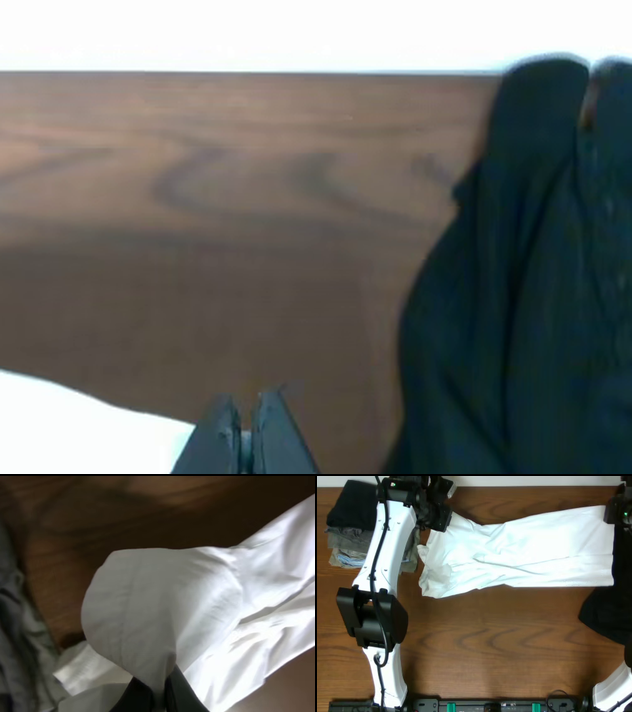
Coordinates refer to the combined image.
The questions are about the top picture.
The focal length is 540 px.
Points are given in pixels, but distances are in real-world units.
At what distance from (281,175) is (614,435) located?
23.0 cm

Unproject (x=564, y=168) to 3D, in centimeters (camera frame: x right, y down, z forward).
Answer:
(14.7, -4.1, 34.3)

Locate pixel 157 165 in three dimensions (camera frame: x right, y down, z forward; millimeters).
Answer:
(-106, -48, 349)

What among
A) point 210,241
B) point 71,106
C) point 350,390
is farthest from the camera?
point 71,106

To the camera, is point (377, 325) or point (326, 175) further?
point (326, 175)

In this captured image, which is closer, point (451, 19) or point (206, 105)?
point (451, 19)

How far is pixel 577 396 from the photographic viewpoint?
29.4cm

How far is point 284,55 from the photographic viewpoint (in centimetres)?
36.8

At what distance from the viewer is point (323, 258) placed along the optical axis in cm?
33.4

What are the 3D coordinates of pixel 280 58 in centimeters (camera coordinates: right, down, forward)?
(-2.5, -12.2, 37.0)

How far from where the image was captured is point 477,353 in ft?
0.995

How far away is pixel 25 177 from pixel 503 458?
33.0 cm

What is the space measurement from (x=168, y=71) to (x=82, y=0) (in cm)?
7.7

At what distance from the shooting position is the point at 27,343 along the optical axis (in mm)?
302

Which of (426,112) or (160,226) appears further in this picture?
(426,112)

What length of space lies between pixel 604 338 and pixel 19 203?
1.169 ft

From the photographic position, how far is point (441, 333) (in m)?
0.312

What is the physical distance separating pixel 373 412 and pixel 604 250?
0.159 meters

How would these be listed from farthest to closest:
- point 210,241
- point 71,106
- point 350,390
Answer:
point 71,106
point 210,241
point 350,390

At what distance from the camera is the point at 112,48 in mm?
354

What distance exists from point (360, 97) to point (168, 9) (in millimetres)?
139

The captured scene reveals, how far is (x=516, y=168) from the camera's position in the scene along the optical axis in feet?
1.129

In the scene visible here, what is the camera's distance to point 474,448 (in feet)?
0.937
